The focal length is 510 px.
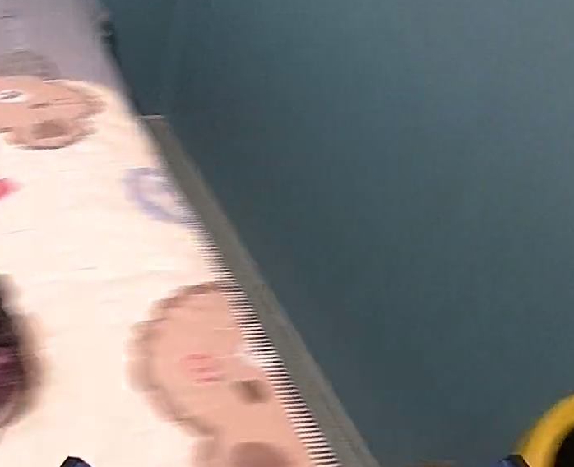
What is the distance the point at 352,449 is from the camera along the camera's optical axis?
34.10 inches

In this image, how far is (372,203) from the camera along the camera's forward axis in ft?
2.655

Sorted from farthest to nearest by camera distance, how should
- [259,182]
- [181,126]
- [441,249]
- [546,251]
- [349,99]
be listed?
[181,126], [259,182], [349,99], [441,249], [546,251]

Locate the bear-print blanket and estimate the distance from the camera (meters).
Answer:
(96, 295), 0.340 meters

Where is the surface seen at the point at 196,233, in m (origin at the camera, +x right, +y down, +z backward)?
(-0.079, -0.001, -0.441)

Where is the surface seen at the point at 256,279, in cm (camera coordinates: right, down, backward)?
(-7.2, 10.6, -118.0)

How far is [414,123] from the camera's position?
27.96 inches

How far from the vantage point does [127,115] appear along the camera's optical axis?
596 mm

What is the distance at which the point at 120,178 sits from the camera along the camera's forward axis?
0.461 meters

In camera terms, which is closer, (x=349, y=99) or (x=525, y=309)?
(x=525, y=309)

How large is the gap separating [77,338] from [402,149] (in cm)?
56.4

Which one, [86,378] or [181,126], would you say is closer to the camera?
[86,378]

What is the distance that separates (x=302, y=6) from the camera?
945 mm

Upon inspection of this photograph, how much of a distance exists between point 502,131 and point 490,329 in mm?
253

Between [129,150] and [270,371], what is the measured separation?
0.985 feet

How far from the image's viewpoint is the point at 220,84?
1321 millimetres

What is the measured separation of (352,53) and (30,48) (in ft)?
1.920

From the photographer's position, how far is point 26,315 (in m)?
0.311
